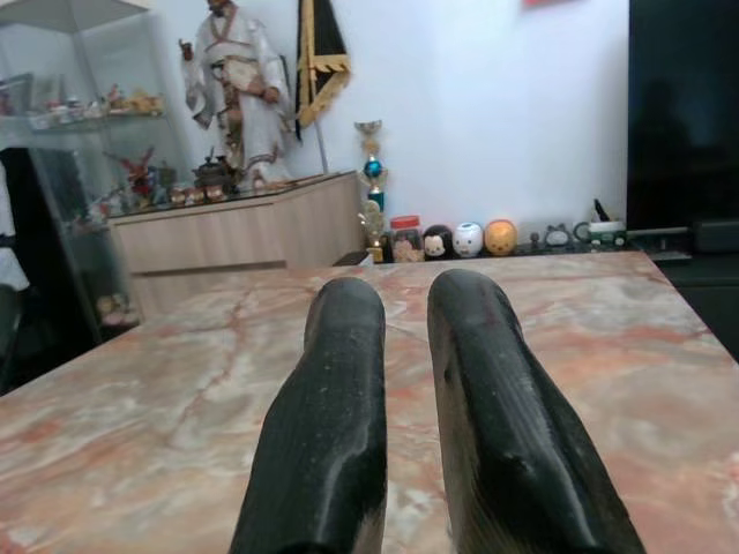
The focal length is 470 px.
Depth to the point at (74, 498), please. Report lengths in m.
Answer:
0.409
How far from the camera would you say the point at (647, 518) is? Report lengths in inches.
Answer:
12.0
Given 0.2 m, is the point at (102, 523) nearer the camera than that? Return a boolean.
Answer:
False
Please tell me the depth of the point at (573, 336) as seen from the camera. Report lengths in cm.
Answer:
57.0
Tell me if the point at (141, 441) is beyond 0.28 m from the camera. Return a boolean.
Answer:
True
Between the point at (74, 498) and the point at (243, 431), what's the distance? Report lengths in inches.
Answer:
5.9
